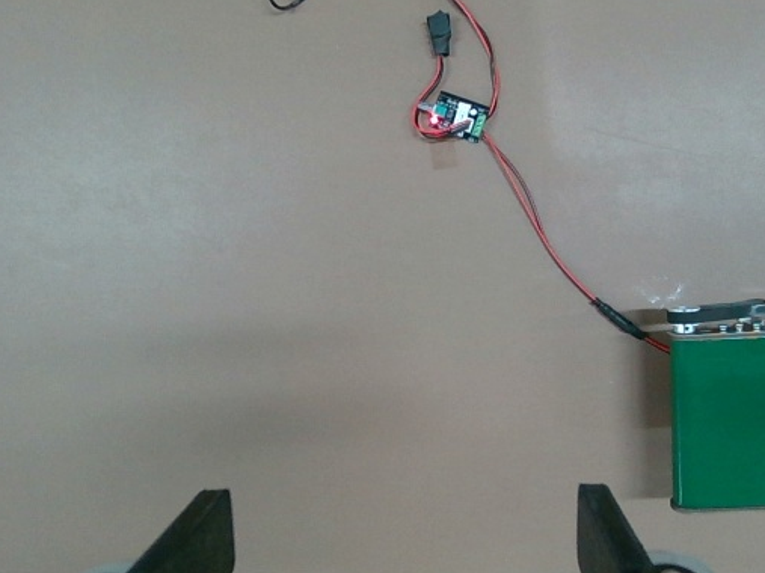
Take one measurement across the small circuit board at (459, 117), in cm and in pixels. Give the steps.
Real span: about 4.9 cm
Endpoints: (433, 108), (483, 125)
Span in the image = sqrt((483 - 433)^2 + (125 - 108)^2) = 53 px
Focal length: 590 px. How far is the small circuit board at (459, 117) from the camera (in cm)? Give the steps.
Distance = focal length * real span / span in the image = 590 * 4.9 / 53 = 54.5 cm
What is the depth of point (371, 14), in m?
0.544
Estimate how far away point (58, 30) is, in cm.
55.3
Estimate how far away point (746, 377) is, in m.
0.493
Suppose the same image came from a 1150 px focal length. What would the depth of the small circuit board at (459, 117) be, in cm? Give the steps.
Distance = focal length * real span / span in the image = 1150 * 4.9 / 53 = 106.3 cm
